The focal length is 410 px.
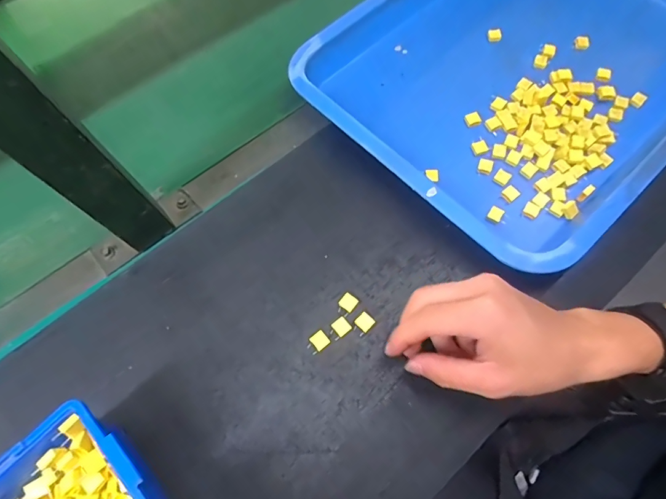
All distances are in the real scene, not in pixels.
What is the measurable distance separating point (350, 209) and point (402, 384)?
166mm

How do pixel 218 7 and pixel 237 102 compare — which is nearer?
pixel 237 102

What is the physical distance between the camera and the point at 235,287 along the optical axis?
37.5 cm

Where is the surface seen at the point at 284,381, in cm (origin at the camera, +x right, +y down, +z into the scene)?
(-3.9, 10.7, 33.9)

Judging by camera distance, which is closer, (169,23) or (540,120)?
(540,120)

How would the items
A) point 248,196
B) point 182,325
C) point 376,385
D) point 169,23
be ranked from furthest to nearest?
point 169,23 → point 248,196 → point 182,325 → point 376,385

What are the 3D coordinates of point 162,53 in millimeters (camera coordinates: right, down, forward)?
(-204, -236, 509)

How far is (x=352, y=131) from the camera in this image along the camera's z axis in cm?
38.7

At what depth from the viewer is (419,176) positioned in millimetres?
363

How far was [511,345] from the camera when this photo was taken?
10.23 inches

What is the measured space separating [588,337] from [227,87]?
42.8 centimetres

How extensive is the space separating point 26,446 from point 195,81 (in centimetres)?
37.0

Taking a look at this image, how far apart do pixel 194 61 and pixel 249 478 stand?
1.425ft

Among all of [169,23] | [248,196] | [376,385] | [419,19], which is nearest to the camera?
[376,385]

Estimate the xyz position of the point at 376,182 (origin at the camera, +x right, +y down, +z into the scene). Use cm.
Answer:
(4.2, -6.5, 39.9)

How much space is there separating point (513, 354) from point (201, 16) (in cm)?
53.4

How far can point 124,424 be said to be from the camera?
332mm

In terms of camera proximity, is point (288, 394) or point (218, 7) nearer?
point (288, 394)

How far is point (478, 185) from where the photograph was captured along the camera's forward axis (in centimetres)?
38.8

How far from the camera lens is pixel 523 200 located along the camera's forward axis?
38.0 cm

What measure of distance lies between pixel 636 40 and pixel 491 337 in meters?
0.51

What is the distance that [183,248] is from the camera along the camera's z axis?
0.39m

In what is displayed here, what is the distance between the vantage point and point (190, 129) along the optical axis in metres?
0.45
